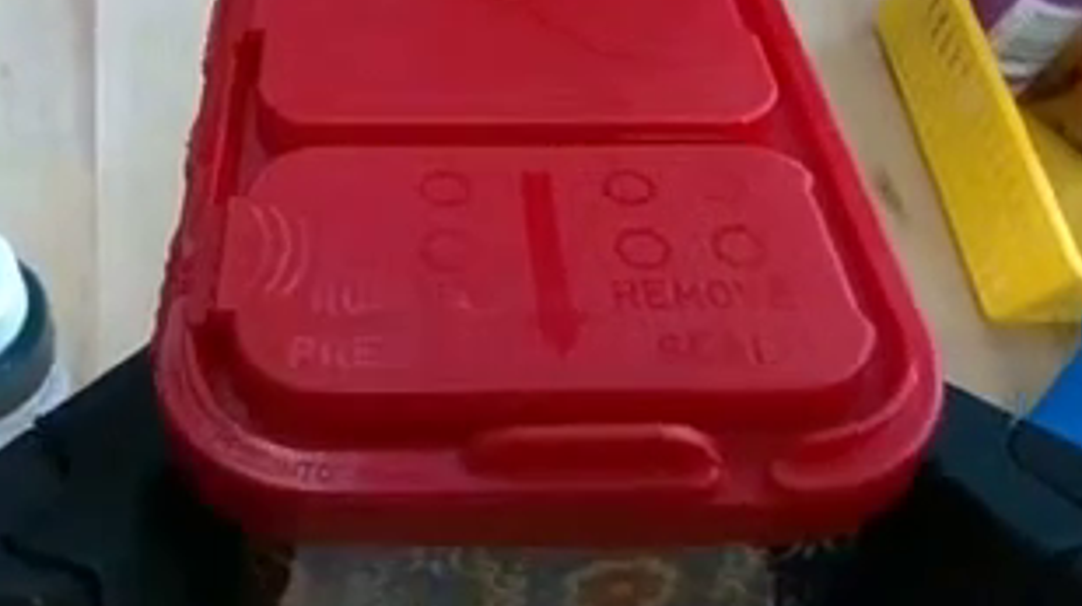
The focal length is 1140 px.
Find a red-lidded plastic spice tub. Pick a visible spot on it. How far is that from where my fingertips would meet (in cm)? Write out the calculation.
Where the fingertips would meet: pixel (516, 345), depth ≈ 10.9 cm
Red-lidded plastic spice tub: pixel (555, 376), depth ≈ 6.3 cm
Forward = object depth - fingertip depth = 6.3 - 10.9 = -4.6 cm
Right of the fingertips ≈ -0.2 cm
Down from the fingertips ≈ -0.6 cm
Straight-line distance = √(forward² + right² + down²) = √((-4.6)² + (-0.2)² + (-0.6)²) = 4.6 cm
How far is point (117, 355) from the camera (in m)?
0.314
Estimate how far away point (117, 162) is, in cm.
34.7
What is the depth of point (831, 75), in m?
0.408
